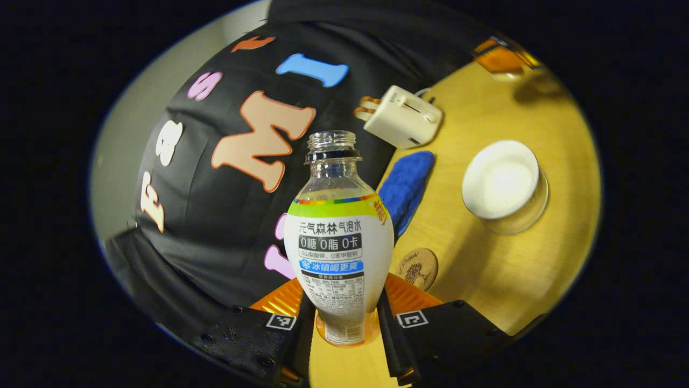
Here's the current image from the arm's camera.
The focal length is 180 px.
> When you look at this photo, can you tell me which of the two, the round wooden coaster at pixel (417, 268) or pixel (444, 184), is positioned farther away from the camera that took it?
Pixel (444, 184).
> Is pixel (345, 327) more distant from the camera than 40 mm?
Yep.
> What depth does the camera see pixel (218, 271) at in millimeters?
About 513 mm.
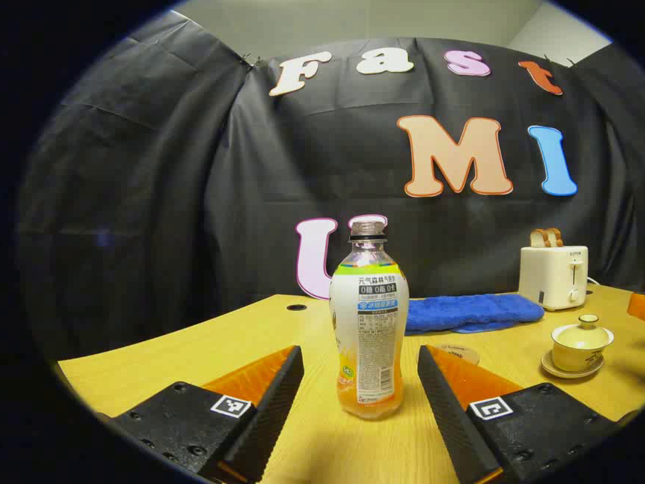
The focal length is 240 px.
> When you look at this photo, can you tell me which of the two, pixel (203, 129) or the wooden worktop at pixel (186, 344), is positioned farther away from the camera that took it?
Pixel (203, 129).
> Is pixel (353, 135) more distant from the camera than 1000 mm?
Nope.
> What depth does the camera see pixel (294, 185) at in millimeters?
About 719 mm.
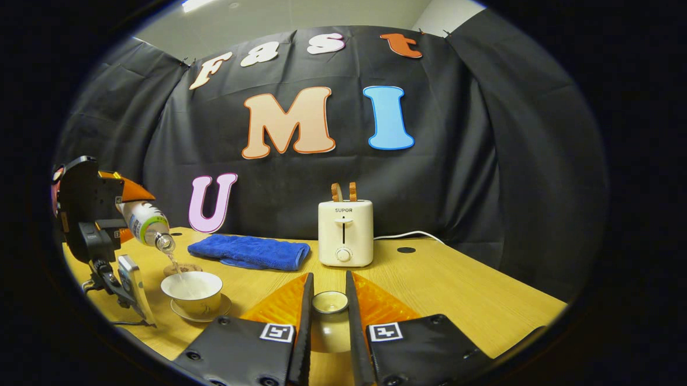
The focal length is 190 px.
> When you look at this photo, can you tell me which of the two, the desk at pixel (454, 294) or the lid at pixel (330, 302), is positioned farther away from the camera that took it?
The desk.
> Is pixel (326, 143) more distant from the camera than 900 mm?
Nope.
> What depth does the camera see pixel (296, 110) at in millimeters?
About 662 mm.
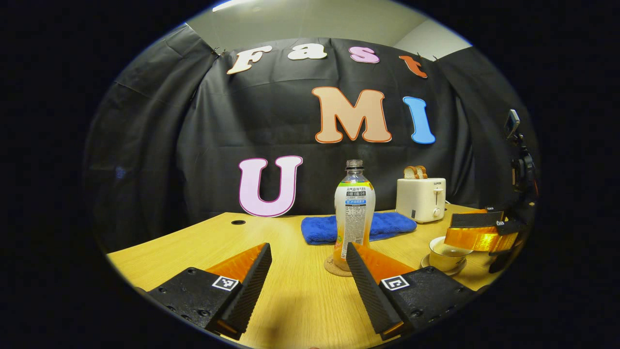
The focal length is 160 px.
> When you look at this photo, can you tell me which of the two, the coaster at pixel (335, 268) or pixel (301, 186), is positioned farther away from the camera that took it?
Pixel (301, 186).
> Is pixel (273, 222) more distant from the camera than 1000 mm?
Nope.
> What depth does the camera see pixel (324, 262) at in millimeters?
About 224 mm.
